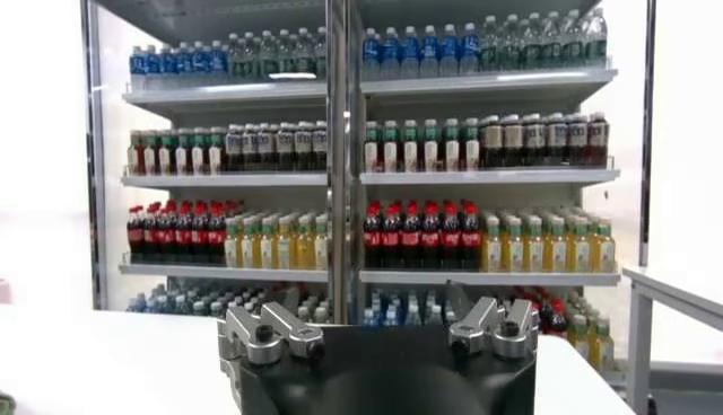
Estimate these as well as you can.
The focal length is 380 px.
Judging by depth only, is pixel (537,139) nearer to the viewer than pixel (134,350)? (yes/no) no
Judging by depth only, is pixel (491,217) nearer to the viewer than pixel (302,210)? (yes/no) yes
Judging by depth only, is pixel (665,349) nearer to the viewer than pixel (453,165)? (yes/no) no
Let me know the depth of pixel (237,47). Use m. approx. 1.45m
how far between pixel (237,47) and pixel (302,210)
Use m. approx. 0.71m
